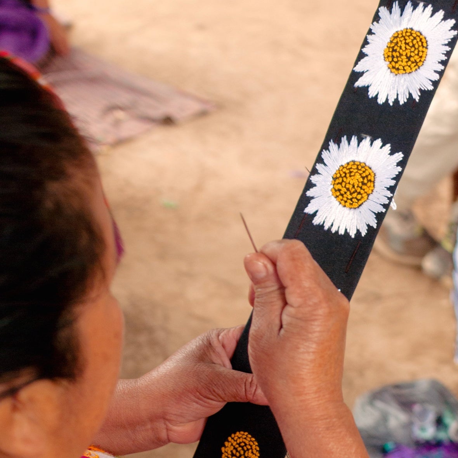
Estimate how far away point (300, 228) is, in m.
0.896
